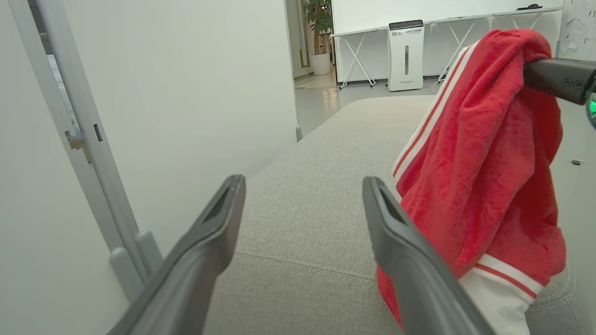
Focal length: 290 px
What's the as-the-crow-flies distance from pixel (x=522, y=151) to pixel (x=576, y=73)? Roughly is fine. Tell me briefly. -> The 3D distance between pixel (x=522, y=151) and pixel (x=576, y=73) comes to 0.05 m.
Has pixel (x=137, y=273) got more than 0.3 m of space between it and the camera? -> Yes.
Can you tell how far pixel (x=166, y=198) is from the camera? Roughly is fine. Tell me briefly. -> In camera coordinates, pixel (x=166, y=198) has a depth of 0.71 m.
Of pixel (x=2, y=127) and pixel (x=576, y=73), which is a longer way from the camera? Tell me briefly. -> Checking pixel (x=2, y=127) against pixel (x=576, y=73), the farther from the camera turns out to be pixel (x=2, y=127).
